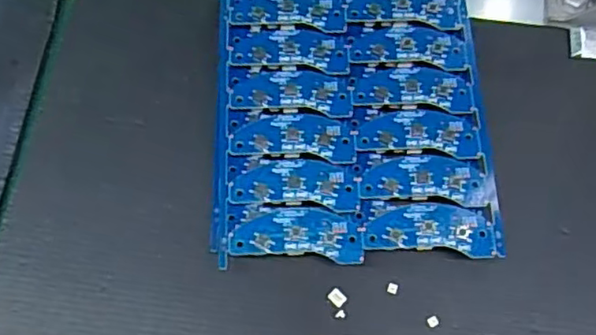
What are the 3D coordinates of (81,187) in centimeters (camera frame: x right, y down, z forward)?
(-11.2, 1.0, 31.7)

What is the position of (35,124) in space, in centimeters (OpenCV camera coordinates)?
(-14.2, -2.3, 33.5)

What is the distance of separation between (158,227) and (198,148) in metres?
0.048

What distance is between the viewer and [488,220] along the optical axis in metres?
0.296

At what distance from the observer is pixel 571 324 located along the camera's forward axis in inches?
11.52

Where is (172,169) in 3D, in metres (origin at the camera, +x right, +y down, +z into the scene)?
(-0.067, 0.001, 0.325)

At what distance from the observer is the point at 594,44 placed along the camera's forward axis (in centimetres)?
34.6

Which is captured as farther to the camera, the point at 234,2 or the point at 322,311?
the point at 234,2

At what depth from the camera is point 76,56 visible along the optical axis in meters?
0.351

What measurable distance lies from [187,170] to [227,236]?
1.97 inches

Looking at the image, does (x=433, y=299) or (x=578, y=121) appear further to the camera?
(x=578, y=121)

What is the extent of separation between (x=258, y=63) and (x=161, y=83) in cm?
5.8

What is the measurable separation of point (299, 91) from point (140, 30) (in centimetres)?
10.6

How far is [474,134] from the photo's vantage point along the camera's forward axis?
313 mm

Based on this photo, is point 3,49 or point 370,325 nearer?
point 370,325

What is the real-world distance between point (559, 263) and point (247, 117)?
7.03 inches

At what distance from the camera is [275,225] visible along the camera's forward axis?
0.296 metres

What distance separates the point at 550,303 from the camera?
296 millimetres

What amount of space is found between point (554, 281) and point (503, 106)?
0.336 feet

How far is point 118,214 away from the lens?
0.315m

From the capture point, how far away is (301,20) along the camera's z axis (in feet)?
1.111
